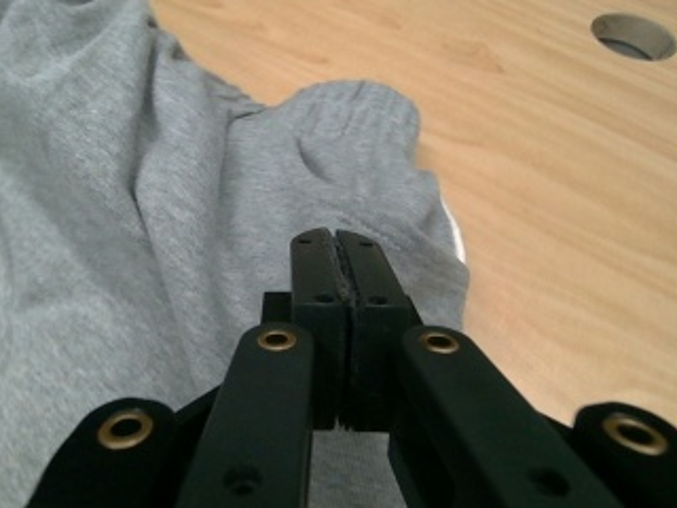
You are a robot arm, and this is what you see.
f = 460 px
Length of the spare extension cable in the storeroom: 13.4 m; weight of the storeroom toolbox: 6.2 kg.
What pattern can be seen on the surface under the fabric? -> Light wood grain
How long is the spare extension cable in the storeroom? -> The spare extension cable is 13.4 m long.
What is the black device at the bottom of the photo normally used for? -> Gripping and picking things up
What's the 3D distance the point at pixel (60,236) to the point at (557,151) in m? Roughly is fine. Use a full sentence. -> The distance of the point at pixel (60,236) from the point at (557,151) is about 0.23 m.
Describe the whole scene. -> A black gripper with its two fingers together reaches in from the bottom of the view. Beneath and beyond it, a rumpled piece of grey fabric lies on a light wooden surface. There is a round hole in the surface near the top right corner.
